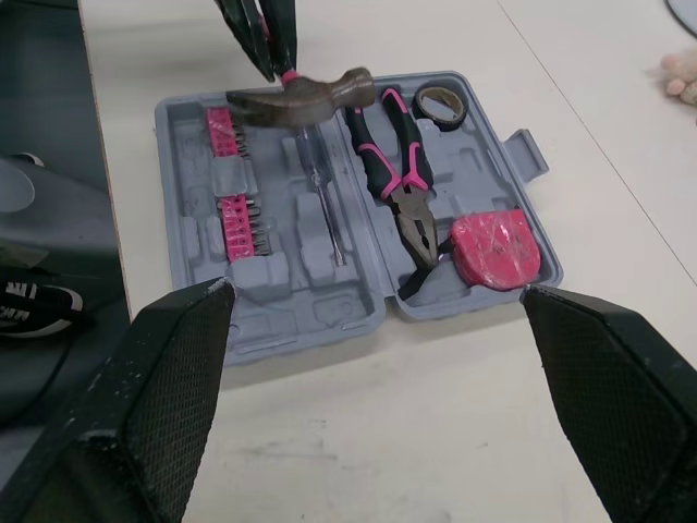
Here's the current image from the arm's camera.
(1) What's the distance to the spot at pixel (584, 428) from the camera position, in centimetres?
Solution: That's 7.8 centimetres.
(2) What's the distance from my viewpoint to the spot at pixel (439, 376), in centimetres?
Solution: Depth: 26.5 centimetres.
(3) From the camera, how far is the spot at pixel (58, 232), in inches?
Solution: 14.8 inches.
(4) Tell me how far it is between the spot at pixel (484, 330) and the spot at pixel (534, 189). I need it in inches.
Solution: It comes to 5.1 inches.
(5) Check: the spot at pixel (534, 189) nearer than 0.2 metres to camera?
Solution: no
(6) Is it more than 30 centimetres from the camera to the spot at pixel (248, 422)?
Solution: no
